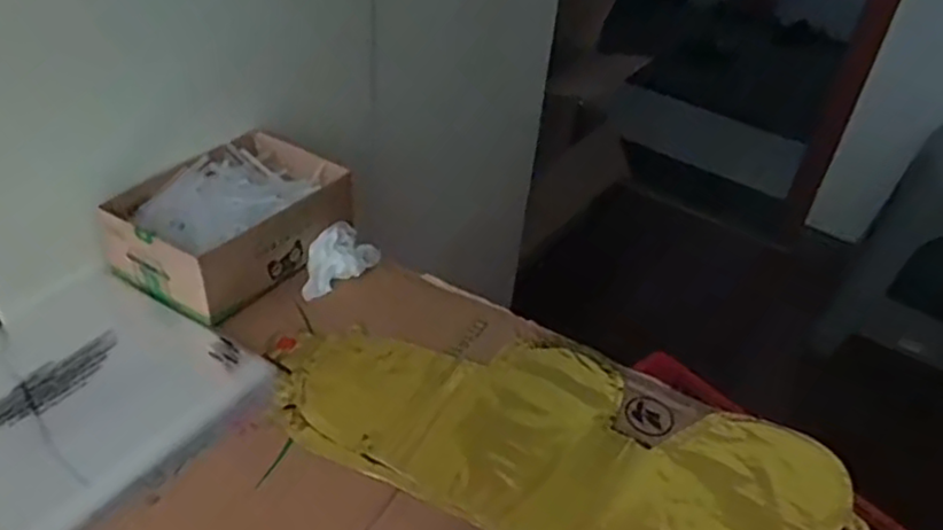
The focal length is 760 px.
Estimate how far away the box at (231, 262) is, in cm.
68.7
